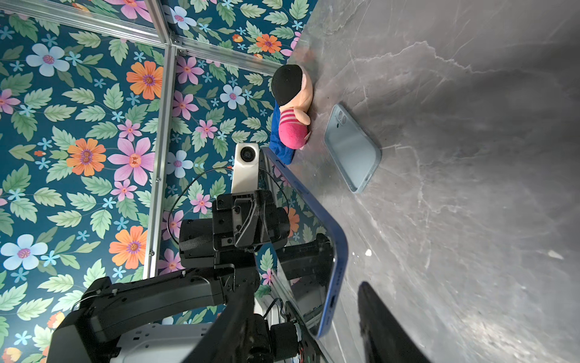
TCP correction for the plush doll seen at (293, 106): Left: 1.5 cm, then up: 1.0 cm
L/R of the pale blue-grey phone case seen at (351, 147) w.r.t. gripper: Right
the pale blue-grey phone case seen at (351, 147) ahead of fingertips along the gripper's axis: 25.0 cm
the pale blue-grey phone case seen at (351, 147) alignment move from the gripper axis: Right: 8.3 cm, then down: 2.3 cm
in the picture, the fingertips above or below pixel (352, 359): Above
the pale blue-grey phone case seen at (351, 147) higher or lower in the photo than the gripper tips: Higher
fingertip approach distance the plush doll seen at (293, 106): 42.3 cm
